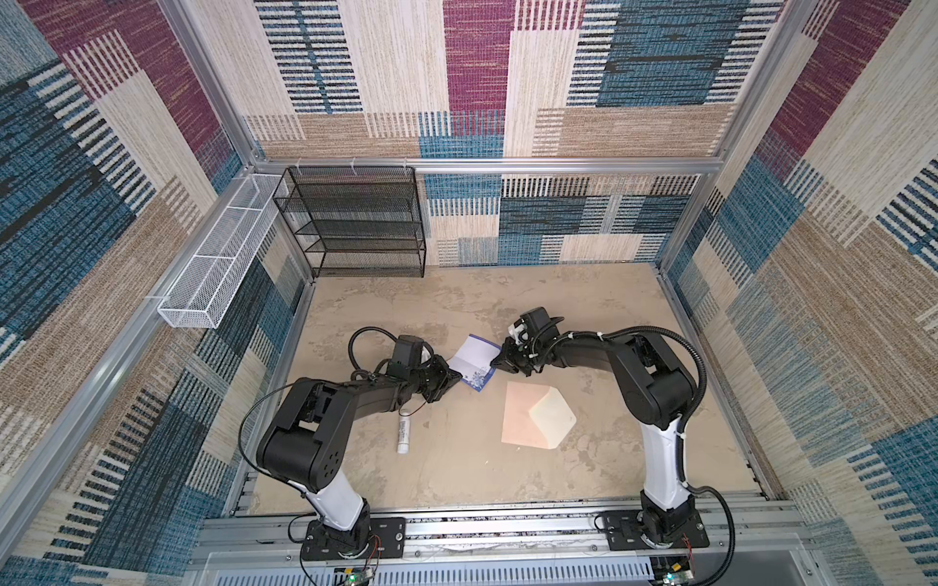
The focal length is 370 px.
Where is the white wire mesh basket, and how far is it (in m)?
(242, 226), 0.849 m
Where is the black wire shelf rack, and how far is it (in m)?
(351, 220), 1.116 m
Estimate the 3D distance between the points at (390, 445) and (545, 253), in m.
0.76
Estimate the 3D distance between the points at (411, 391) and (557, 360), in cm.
31.2
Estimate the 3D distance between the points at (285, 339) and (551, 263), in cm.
88.5
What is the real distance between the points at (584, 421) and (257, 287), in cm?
90.7
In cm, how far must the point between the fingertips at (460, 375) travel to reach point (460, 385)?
2.4
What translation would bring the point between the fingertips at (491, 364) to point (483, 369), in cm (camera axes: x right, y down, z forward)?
-2.1, 1.5, -0.6
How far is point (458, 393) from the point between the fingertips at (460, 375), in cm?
4.9
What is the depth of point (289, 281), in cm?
115.5
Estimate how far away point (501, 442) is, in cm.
87.1
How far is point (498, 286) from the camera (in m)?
1.18
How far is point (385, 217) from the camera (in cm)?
111.2
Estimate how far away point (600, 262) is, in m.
1.26
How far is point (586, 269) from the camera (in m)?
1.22
